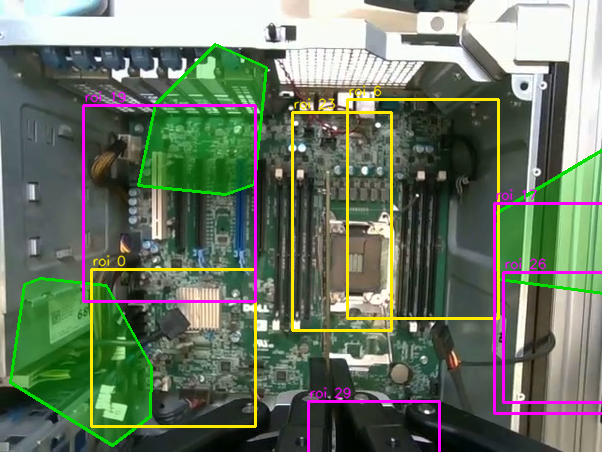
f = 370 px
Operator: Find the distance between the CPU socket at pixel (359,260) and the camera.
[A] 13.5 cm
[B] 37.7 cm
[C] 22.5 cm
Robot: B
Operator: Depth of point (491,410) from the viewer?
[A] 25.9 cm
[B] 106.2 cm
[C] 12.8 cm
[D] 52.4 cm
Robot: A
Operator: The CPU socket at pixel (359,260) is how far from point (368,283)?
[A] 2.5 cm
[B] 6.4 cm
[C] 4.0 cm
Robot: A
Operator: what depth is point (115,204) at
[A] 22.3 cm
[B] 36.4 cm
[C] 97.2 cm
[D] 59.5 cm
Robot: B
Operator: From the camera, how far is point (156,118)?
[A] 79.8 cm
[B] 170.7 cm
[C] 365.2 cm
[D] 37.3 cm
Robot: D
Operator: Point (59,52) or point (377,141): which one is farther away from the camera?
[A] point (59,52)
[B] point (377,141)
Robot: B
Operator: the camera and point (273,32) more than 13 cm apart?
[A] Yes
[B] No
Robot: A
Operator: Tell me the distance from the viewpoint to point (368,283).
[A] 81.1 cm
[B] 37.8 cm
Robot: B
